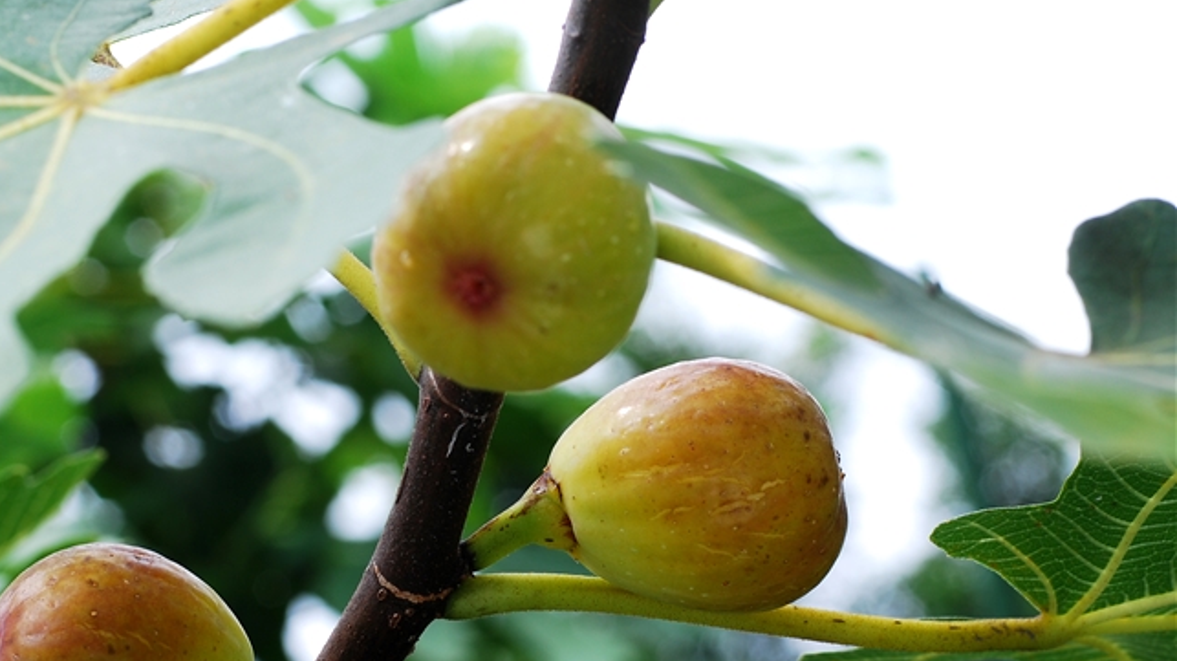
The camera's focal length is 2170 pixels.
Does the fig fruit at (517, 248) stretch wider than 17 mm?
Answer: Yep
To grasp the ripening fig at (692, 491), what opening width is needed?
Answer: Roughly 37 mm
Please estimate the real-world length of the fig stalk at (524, 526), taking its longest visible dimension.
Answer: Roughly 17 mm
What is the true length of the ripening fig at (692, 491), not its size in pixels?
Answer: Roughly 57 mm
